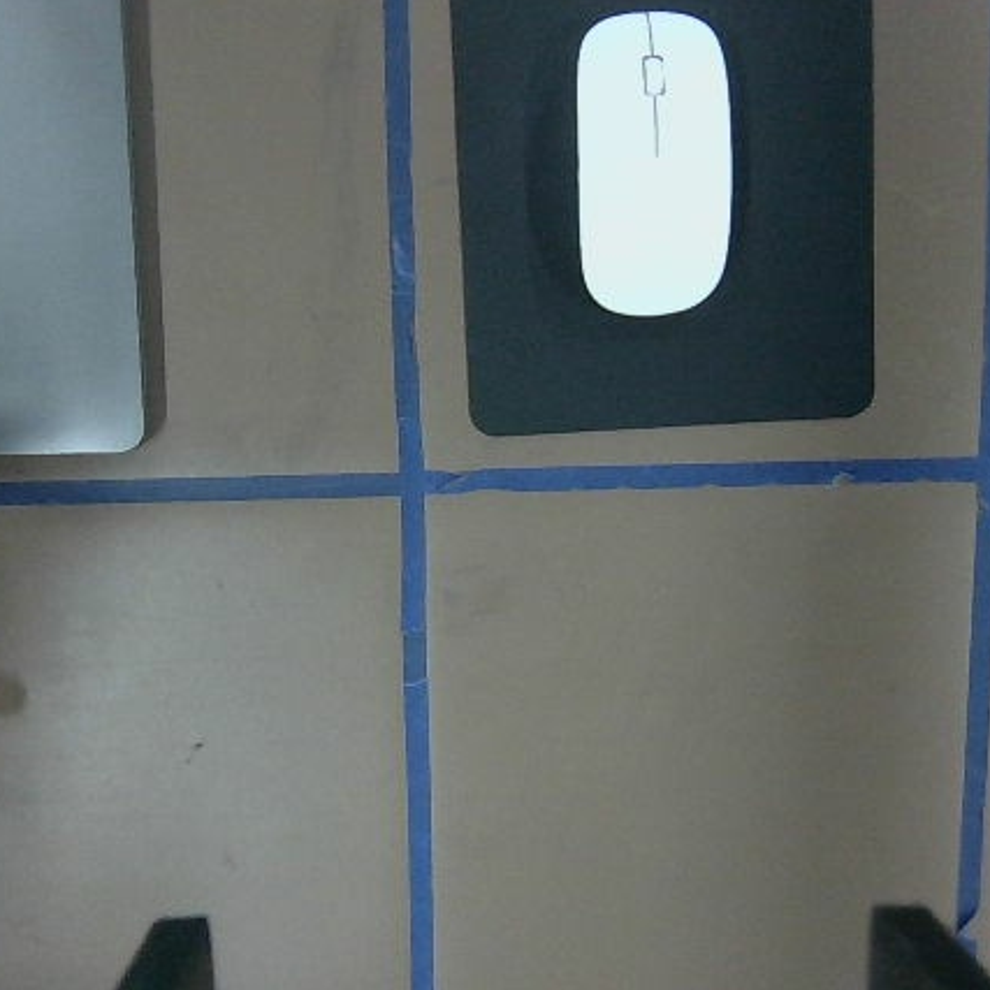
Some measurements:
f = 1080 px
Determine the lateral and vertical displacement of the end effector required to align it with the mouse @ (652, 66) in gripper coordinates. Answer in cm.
Shift 6.1 cm right and 20.9 cm up.
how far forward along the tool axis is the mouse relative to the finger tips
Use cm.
The mouse: 26.5 cm.
